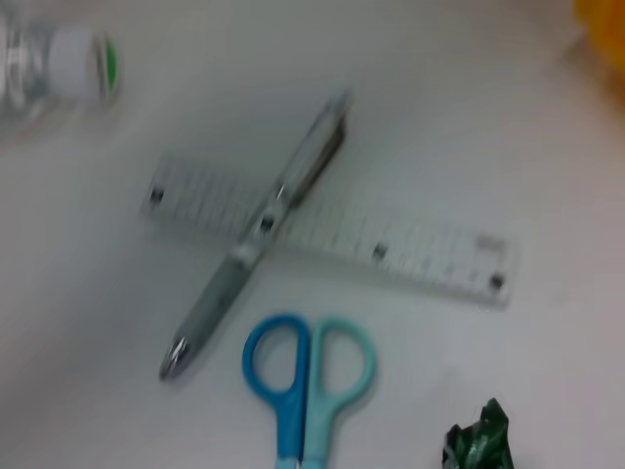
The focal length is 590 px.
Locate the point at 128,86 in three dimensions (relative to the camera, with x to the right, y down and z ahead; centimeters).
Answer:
(-9.6, -7.5, 30.1)

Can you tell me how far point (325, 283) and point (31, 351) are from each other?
0.420ft

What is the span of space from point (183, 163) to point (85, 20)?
0.11m

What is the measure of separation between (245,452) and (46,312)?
10.7cm

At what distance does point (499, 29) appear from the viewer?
0.29 meters

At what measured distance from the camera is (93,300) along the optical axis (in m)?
0.26

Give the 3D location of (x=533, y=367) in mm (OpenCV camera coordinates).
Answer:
(84, 52, 235)

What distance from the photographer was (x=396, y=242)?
254mm

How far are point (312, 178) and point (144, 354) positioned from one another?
0.11 m

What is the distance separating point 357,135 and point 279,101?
4.3 centimetres

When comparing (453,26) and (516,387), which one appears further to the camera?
(453,26)

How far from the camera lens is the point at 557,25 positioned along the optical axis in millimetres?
292

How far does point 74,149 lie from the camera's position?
0.29 metres

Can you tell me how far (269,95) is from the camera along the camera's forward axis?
0.957 feet

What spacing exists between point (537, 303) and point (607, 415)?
48mm

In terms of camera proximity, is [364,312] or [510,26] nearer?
[364,312]

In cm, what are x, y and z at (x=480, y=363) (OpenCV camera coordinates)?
(6.4, 5.1, 23.7)

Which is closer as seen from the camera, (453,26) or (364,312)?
(364,312)

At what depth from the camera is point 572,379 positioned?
0.762 ft

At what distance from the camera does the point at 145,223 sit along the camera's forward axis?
272 millimetres

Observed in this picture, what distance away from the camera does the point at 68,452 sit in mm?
237
